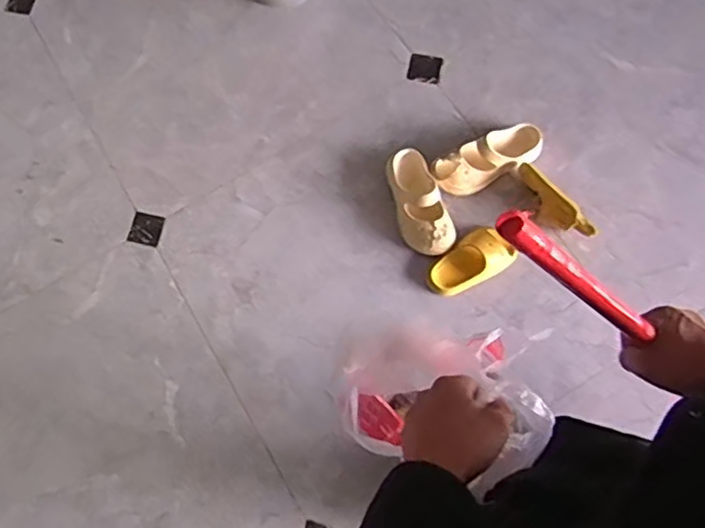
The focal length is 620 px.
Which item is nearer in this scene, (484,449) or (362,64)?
(484,449)

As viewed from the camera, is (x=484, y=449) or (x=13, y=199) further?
(x=13, y=199)

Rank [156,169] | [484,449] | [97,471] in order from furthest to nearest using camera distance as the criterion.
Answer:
[156,169] > [97,471] > [484,449]

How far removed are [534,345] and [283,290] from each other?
0.58m

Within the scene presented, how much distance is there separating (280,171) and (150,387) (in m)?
0.62

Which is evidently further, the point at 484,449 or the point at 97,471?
the point at 97,471

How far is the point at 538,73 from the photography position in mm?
1691

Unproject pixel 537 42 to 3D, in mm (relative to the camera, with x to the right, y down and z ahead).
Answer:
(476, -585, 1717)

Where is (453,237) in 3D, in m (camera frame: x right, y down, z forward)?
(0.224, -0.062, 1.485)

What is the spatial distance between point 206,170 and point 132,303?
0.38 metres

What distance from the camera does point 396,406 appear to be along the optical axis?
0.91 metres

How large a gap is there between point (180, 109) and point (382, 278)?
690 mm

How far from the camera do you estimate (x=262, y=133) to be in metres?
1.58

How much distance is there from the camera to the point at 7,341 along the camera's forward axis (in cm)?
140.6

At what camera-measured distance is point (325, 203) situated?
154.1cm

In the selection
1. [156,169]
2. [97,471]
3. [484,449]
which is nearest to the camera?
[484,449]

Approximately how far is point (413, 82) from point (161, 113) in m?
0.67

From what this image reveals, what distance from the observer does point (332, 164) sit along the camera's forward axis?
5.123 ft

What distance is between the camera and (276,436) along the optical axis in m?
1.39

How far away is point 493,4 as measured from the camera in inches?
67.80

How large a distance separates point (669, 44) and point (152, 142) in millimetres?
1381

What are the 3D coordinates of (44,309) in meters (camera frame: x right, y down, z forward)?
(-0.761, 0.114, 1.443)

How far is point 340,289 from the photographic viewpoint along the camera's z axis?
1497 millimetres
